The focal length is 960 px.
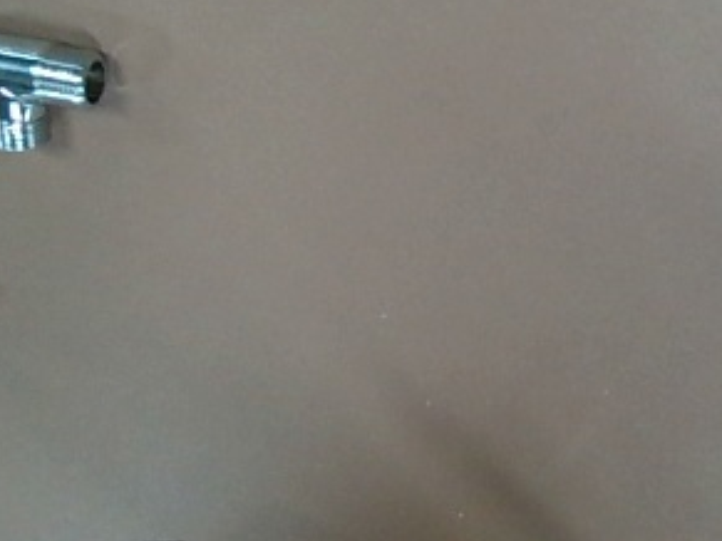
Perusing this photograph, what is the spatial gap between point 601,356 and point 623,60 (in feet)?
0.374

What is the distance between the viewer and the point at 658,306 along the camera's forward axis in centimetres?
33.2

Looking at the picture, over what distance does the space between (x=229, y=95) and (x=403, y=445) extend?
0.156m

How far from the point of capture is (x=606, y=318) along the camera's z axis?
34.0 cm

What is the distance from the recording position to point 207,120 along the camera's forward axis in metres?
0.339

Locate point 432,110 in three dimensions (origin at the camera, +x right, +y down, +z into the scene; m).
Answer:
(0.024, -0.053, 0.316)

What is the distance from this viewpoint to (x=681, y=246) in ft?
1.042

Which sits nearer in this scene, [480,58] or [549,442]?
[480,58]

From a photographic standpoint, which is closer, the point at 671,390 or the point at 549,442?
the point at 671,390

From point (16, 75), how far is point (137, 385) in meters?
0.138

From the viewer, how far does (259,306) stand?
1.230ft

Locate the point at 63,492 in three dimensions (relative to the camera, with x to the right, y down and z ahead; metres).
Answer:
(-0.128, 0.097, 0.454)

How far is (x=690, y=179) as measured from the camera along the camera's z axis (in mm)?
304

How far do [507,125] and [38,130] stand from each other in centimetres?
15.8

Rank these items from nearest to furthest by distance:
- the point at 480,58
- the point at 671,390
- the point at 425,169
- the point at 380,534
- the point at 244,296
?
the point at 480,58, the point at 425,169, the point at 671,390, the point at 244,296, the point at 380,534

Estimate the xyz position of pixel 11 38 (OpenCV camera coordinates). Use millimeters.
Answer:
(-111, -75, 331)

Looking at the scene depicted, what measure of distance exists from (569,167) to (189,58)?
0.427ft

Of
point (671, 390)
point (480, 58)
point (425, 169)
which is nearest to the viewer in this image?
point (480, 58)

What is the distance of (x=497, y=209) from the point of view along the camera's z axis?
1.077ft

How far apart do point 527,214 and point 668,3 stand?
0.086m

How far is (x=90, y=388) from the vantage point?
1.367ft

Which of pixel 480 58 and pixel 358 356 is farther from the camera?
pixel 358 356

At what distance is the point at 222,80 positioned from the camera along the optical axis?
32.9 cm
